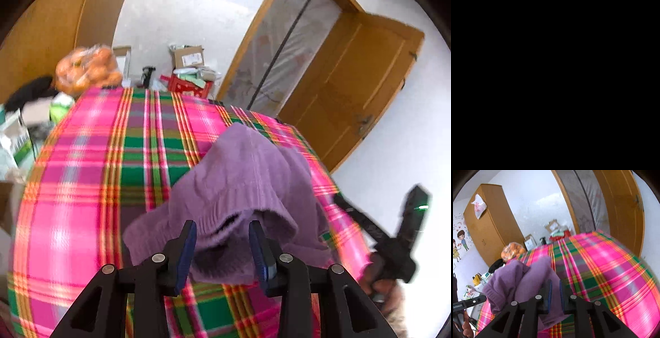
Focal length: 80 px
[INFO] farther item, the point at [563, 210] vs the plaid tablecloth @ [614, 267]: the point at [563, 210]
[INFO] farther of the point at [541, 202] and the point at [579, 222]: the point at [579, 222]
[INFO] the point at [617, 294] z-depth: 13 centimeters
[INFO] point-to-point distance the point at [563, 210]–the plaid tablecloth @ [614, 267]: 123 centimeters
[INFO] depth reading for the point at [514, 207]: 106 centimeters
[INFO] the point at [587, 289] camera distance: 18 centimeters
